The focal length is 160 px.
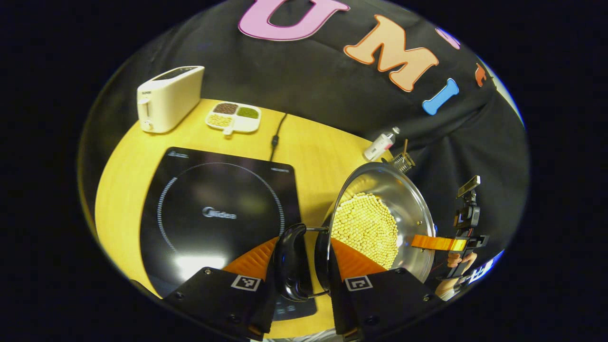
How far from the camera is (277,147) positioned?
0.40 meters

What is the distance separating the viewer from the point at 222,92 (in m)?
0.40

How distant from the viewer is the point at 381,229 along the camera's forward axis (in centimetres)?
22.7

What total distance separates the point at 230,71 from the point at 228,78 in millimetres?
31

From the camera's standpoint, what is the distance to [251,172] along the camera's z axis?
0.26 metres

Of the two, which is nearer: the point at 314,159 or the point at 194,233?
the point at 194,233

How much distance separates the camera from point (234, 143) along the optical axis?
0.34 metres

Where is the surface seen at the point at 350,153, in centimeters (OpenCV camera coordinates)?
(17.6, -8.3, 54.7)

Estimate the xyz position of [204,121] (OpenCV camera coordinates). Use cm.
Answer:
(-27.7, -16.3, 33.8)

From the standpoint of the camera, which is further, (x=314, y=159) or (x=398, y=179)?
(x=314, y=159)

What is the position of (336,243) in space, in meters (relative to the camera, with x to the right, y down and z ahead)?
(0.031, 0.077, 0.128)

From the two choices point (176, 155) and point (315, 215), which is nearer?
point (176, 155)

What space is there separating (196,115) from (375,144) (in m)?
0.61

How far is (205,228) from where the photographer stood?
0.542ft

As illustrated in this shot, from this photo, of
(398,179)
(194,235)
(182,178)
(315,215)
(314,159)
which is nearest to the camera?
(194,235)

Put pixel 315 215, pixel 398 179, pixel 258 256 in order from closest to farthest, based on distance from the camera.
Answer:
pixel 258 256 → pixel 398 179 → pixel 315 215

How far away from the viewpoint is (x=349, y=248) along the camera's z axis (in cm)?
11.7

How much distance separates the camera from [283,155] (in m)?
0.39

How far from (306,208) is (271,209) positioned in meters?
0.11

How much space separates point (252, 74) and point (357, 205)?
0.50 metres

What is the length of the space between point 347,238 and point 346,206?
5.6 centimetres

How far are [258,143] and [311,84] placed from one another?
11.41 inches

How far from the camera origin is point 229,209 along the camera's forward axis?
202mm
